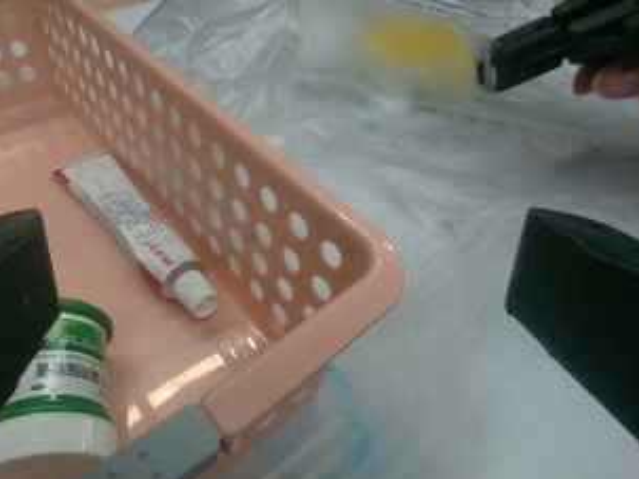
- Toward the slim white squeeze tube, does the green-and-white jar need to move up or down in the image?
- Up
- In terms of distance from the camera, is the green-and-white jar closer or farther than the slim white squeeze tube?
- Closer
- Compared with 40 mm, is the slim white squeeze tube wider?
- Nope
